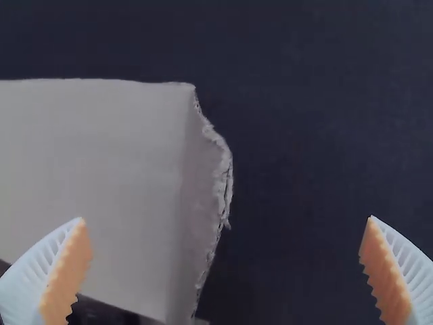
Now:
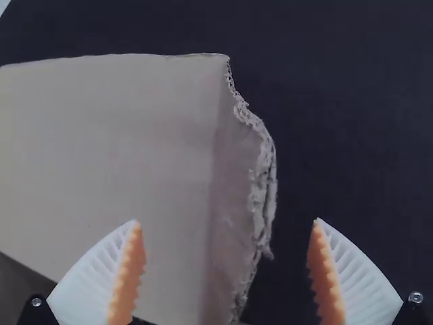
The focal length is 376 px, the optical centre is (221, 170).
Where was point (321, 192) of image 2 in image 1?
[267, 204]
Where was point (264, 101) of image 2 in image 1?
[218, 125]
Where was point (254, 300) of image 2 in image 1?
[209, 298]
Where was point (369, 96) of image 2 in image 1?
[312, 121]
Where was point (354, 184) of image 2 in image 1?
[296, 197]
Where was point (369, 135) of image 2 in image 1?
[311, 155]
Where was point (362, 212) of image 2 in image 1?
[304, 221]
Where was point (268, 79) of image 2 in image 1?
[222, 105]
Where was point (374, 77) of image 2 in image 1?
[318, 104]
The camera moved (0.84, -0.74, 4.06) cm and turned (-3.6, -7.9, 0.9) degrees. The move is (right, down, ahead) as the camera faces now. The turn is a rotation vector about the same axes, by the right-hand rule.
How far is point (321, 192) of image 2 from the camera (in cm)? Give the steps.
Same point in image 1: (267, 204)
Lens distortion: small
Corrected for the turn = (267, 204) rotated by (3.6, 7.9, -0.9) degrees = (321, 180)
Disparity in y = 180 - 192 = -12 px
Pixels from centre = 180 - 170 = 10 px
Depth = (focal length · move down - pixels from centre · move ahead) / disparity = (376 · (-0.74) - 10 · 4.06) / (-12) = (-278.24 - 40.6) / (-12) = -318.84 / (-12) = 26.6 cm
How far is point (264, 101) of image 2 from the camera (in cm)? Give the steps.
Same point in image 1: (218, 125)
Lens distortion: small
Corrected for the turn = (218, 125) rotated by (3.6, 7.9, -0.9) degrees = (269, 100)
Disparity in x = 269 - 264 = 5 px, too small to triangulate
Depth by eye ≈ 29.5 cm
